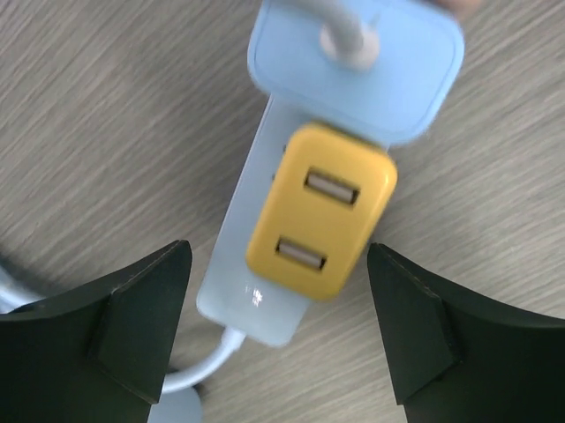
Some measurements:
How far would the fingers have to move in a straight line to touch the white power strip?
26 mm
